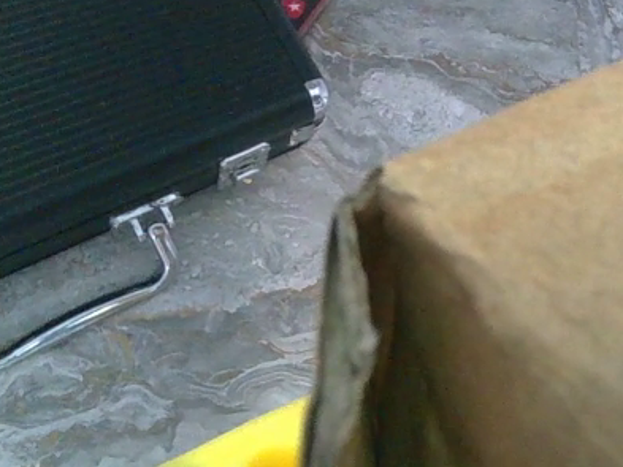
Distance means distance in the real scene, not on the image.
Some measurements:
Prompt: how far apart the spot at 127,445 and the spot at 70,195
Response: 12.3 cm

Prompt: how far apart the spot at 15,157 and the spot at 100,54
Response: 5.9 cm

Prompt: how far apart the spot at 100,214 and the spot at 557,53
Response: 32.2 cm

Prompt: Need depth of the spot at 100,54 from the camera.
Response: 29.0 cm

Prompt: Which one's nearer, the spot at 127,445 or the spot at 557,53?
Response: the spot at 127,445

